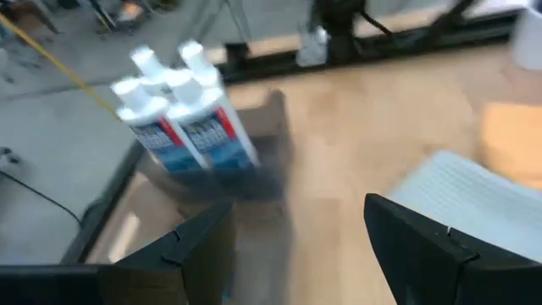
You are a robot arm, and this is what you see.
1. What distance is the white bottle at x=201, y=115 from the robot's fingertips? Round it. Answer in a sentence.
The distance separating the white bottle at x=201, y=115 from the fingertips is 20 cm.
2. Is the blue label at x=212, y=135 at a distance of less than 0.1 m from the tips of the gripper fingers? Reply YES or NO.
NO
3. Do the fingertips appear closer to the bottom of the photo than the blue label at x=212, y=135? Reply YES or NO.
YES.
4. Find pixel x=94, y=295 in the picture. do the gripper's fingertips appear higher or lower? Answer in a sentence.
In the picture, the gripper's fingertips appear higher than pixel x=94, y=295.
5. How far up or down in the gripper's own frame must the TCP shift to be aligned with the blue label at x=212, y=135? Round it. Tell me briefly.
Shift 3 cm down.
